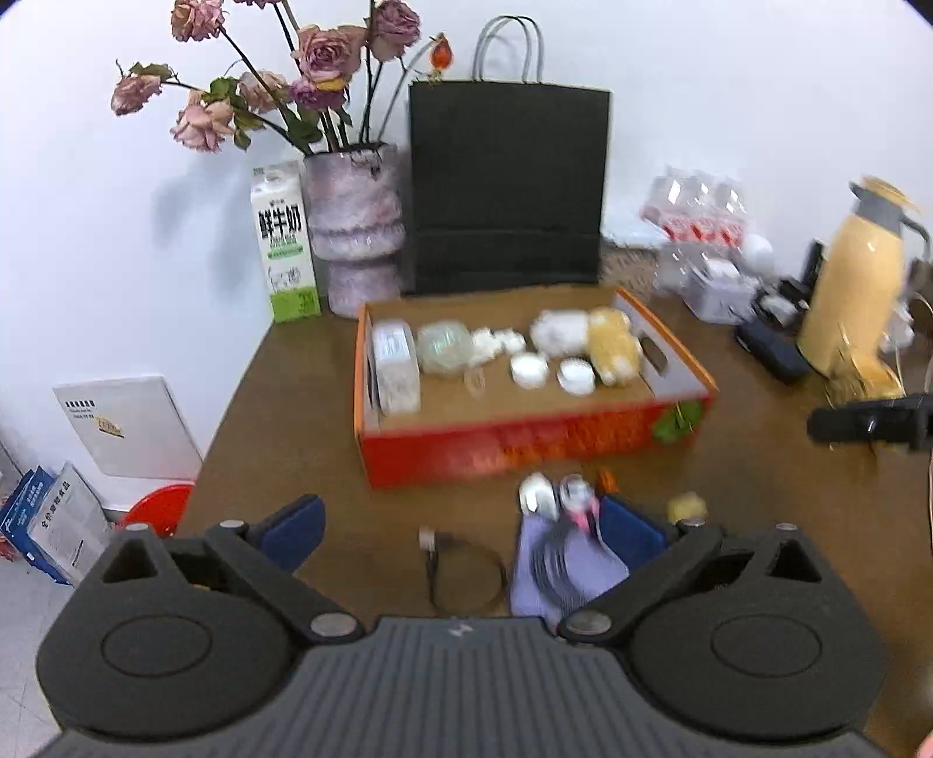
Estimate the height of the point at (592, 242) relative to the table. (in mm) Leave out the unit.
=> 110
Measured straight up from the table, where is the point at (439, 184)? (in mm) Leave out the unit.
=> 186
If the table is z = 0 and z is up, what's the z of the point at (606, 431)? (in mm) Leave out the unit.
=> 41
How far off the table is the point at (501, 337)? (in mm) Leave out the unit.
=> 19
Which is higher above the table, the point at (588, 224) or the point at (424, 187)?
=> point at (424, 187)
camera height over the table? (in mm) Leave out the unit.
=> 293
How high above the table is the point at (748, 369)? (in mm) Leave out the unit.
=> 0
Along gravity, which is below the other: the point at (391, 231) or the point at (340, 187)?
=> point at (391, 231)
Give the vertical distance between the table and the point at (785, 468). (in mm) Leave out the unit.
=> 0
